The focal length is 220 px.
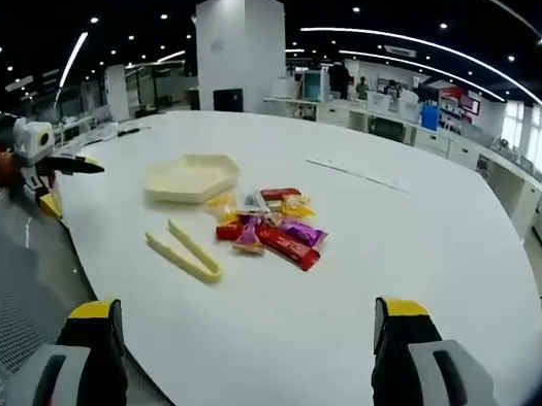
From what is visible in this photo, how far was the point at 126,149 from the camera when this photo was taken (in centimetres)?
73.6

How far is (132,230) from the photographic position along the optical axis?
1.047 feet

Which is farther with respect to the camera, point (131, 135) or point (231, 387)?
point (131, 135)

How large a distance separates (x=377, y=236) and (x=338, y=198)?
0.422 ft

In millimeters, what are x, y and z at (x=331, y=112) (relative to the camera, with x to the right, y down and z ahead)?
(711, -1023, 2279)

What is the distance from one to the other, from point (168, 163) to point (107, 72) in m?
6.272

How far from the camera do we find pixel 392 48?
4273 millimetres

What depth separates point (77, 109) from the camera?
3681 millimetres

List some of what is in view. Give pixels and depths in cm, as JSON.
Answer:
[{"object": "white pillar", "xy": [240, 51], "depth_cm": 249.0}, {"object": "hexagonal cream container", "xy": [194, 176], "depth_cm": 48.9}]

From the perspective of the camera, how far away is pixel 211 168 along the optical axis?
1.729 ft

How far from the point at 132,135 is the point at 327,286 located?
118.2 centimetres

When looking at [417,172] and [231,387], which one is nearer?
[231,387]

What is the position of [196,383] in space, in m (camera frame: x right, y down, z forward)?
(-0.062, 0.165, 0.138)

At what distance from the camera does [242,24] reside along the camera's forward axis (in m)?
2.241

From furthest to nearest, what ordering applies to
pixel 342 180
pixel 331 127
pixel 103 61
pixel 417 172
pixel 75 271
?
pixel 103 61, pixel 331 127, pixel 417 172, pixel 342 180, pixel 75 271

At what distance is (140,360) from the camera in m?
0.145

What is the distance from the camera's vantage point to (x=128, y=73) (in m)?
4.303

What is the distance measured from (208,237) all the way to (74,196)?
0.441 metres
